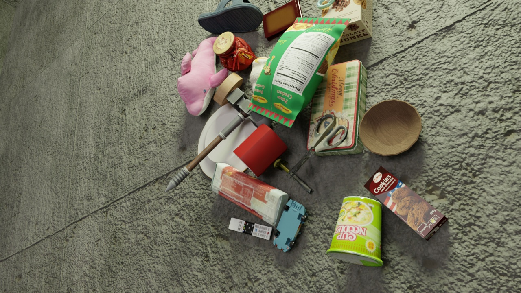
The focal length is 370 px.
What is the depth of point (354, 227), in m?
0.631
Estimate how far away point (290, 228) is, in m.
0.785
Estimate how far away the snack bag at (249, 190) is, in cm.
88.4
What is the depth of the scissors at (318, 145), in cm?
78.6
